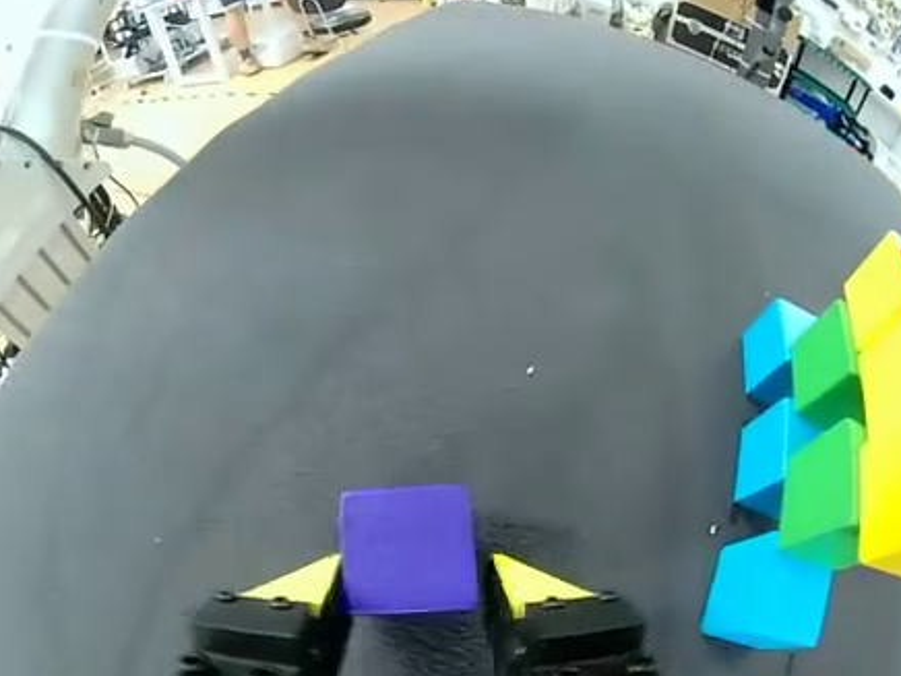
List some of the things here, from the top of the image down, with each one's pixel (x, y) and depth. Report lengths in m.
1. blue block: [767, 344]; 0.130 m
2. blue block: [767, 441]; 0.114 m
3. yellow block: [313, 584]; 0.086 m
4. yellow block: [521, 586]; 0.086 m
5. blue block: [763, 596]; 0.084 m

